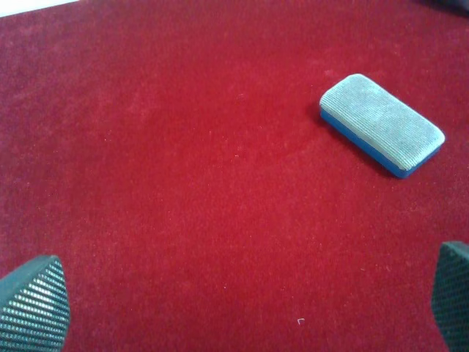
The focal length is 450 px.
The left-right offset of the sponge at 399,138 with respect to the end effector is one hundred forty-four millimetres to the right.
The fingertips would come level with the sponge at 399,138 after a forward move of two hundred seventy-seven millimetres.
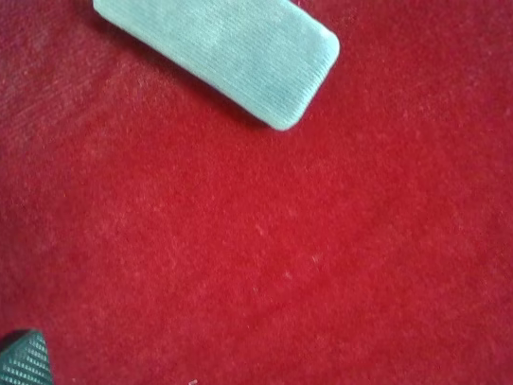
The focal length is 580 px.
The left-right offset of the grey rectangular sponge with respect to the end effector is six millimetres to the left.
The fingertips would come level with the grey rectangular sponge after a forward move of one hundred eighty-eight millimetres.
